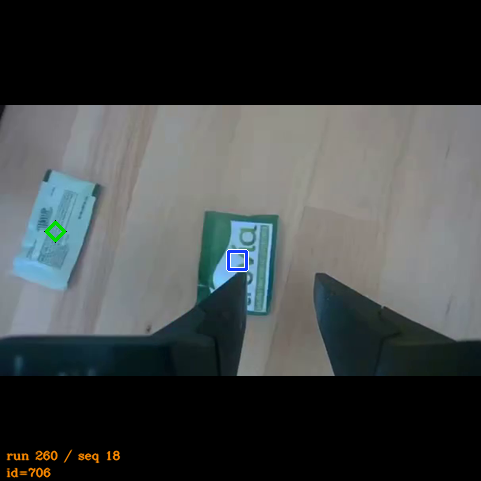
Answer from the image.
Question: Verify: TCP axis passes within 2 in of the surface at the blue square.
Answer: yes

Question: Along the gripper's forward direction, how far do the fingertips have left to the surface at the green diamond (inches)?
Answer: 1.6 in

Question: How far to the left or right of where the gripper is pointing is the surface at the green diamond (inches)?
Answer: left: 4.8 in

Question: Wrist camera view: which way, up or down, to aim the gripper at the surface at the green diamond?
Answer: up

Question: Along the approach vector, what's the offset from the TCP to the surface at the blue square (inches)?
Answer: 1.1 in

